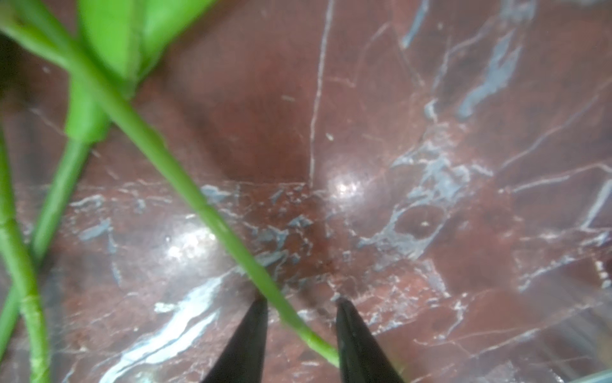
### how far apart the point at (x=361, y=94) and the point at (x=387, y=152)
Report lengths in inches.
Approximately 0.8 inches

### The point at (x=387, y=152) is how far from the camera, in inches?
Approximately 3.0 inches

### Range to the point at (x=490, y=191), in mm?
Approximately 88 millimeters

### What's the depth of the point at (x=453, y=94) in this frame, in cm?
Approximately 7.1 centimeters

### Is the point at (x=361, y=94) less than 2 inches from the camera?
No

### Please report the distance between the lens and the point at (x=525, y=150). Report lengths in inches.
Approximately 3.3 inches

